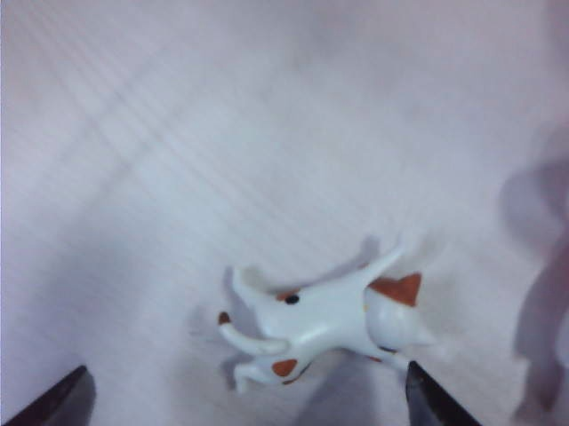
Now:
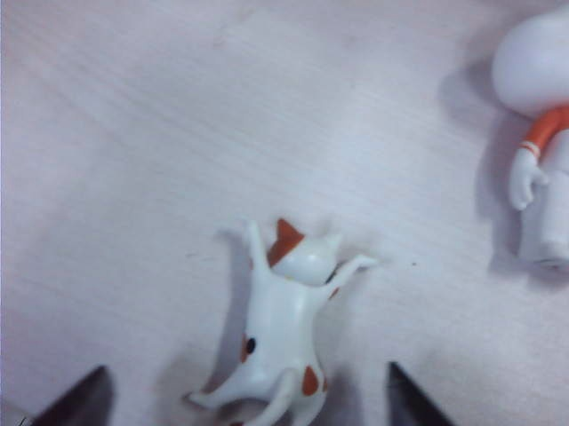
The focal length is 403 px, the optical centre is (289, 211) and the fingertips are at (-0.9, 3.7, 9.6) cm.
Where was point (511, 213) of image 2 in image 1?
[553, 363]
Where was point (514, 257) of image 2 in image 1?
[544, 411]
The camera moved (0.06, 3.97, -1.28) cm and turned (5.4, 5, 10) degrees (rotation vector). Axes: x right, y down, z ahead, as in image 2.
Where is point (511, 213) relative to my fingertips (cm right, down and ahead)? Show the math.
Match in image 1: (553, 363)
Lens distortion: small
With the camera's turn undone = (553, 363) rotated by (-5.4, -5, -10) degrees = (538, 353)
Shift in y = 353 - 213 = 140 px
Pixels from centre = 353 - 211 = 142 px
Depth = (focal length * move down - pixels from centre * move ahead) / shift = (403 * 3.97 - 142 * (-1.28)) / 140 = (1599.91 - (-181.76)) / 140 = 1781.67 / 140 = 12.7 cm
Right of the camera = (x - centre x) * depth / focal length = (511 - 289) * 12.7 / 403 = 7.0 cm
Down from the camera = (y - centre y) * depth / focal length = (213 - 211) * 12.7 / 403 = 0.1 cm
From the fingertips = (right, down, depth) - fingertips = (7.0, 0.1, 12.7) - (-0.9, 3.7, 9.6) = (7.9, -3.6, 3.1) cm
Would closing now pinch that exact spot? no
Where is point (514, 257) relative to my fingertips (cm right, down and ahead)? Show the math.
Match in image 1: (544, 411)
Lens distortion: small
With the camera's turn undone = (544, 411) rotated by (-5.4, -5, -10) degrees = (541, 403)
Shift in y = 403 - 257 = 146 px
Pixels from centre = 403 - 211 = 192 px
Depth = (focal length * move down - pixels from centre * move ahead) / shift = (403 * 3.97 - 192 * (-1.28)) / 146 = (1599.91 - (-245.76)) / 146 = 1845.67 / 146 = 12.6 cm
Right of the camera = (x - centre x) * depth / focal length = (514 - 289) * 12.6 / 403 = 7.0 cm
Down from the camera = (y - centre y) * depth / focal length = (257 - 211) * 12.6 / 403 = 1.4 cm
From the fingertips = (right, down, depth) - fingertips = (7.0, 1.4, 12.6) - (-0.9, 3.7, 9.6) = (7.9, -2.3, 3.0) cm
Would closing now pinch that exact spot? no
